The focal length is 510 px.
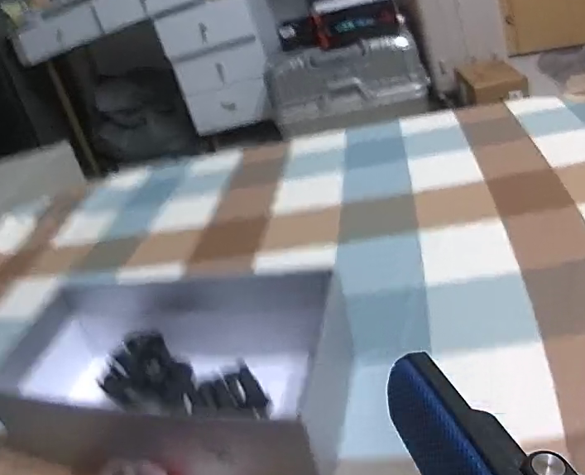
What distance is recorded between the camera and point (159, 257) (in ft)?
1.447

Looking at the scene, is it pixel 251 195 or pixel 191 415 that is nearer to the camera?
pixel 191 415

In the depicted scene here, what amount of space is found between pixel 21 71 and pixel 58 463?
79.73 inches

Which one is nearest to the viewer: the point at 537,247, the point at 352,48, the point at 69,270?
the point at 537,247

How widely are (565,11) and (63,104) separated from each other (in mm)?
2267

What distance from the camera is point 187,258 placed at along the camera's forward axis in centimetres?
42.9

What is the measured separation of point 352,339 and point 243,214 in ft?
0.681

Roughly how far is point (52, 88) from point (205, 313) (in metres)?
2.077

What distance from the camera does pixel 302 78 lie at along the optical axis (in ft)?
4.775

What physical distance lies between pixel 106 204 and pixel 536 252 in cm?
47.6

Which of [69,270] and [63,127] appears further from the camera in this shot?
[63,127]

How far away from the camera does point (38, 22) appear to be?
1.651 metres

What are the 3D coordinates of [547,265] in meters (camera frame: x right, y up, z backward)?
(0.168, -0.020, -0.304)

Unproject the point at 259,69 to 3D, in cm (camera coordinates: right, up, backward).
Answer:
(-10.2, 58.1, -170.5)

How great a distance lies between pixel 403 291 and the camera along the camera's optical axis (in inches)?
12.80

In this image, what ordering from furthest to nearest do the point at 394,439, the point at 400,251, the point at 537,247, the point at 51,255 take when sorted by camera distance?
the point at 51,255 → the point at 400,251 → the point at 537,247 → the point at 394,439

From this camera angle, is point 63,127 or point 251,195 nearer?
point 251,195

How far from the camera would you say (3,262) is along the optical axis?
517mm

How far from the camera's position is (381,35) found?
137.8 cm

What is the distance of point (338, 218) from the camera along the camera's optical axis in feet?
1.389

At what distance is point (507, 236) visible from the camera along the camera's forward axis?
0.343 m

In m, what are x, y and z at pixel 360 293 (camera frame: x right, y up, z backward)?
(0.046, -0.037, -0.336)

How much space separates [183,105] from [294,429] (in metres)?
1.940
